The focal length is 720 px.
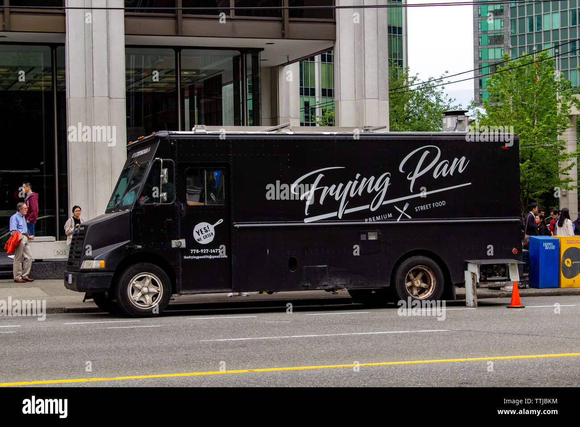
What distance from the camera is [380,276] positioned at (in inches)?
518

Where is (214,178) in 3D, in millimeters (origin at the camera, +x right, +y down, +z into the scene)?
(-1314, -604, 12547)

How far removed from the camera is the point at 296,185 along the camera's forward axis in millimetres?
12828

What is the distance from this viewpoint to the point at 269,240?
41.6 ft

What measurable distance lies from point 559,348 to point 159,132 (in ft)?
23.8

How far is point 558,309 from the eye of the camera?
1277 cm

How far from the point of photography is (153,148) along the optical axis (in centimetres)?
1241

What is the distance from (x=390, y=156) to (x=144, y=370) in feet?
23.3

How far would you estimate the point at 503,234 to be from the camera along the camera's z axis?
13711 mm

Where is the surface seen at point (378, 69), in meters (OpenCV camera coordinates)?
(2.49, -4.05, 20.27)

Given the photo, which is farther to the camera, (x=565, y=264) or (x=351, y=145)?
(x=565, y=264)

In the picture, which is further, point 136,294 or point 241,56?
point 241,56

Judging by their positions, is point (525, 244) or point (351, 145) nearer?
point (351, 145)

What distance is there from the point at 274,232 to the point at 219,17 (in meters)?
8.95

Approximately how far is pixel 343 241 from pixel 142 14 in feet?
31.4

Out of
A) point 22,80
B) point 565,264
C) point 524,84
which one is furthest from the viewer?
point 524,84

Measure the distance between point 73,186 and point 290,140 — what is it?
757 cm

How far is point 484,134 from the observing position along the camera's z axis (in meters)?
13.7

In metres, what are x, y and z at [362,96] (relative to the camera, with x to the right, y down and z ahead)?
(2.02, -3.28, 20.11)

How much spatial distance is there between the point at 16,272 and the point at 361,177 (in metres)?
9.03

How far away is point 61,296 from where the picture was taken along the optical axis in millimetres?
15125

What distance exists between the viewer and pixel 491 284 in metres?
15.2

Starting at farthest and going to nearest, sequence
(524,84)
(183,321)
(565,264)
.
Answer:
1. (524,84)
2. (565,264)
3. (183,321)
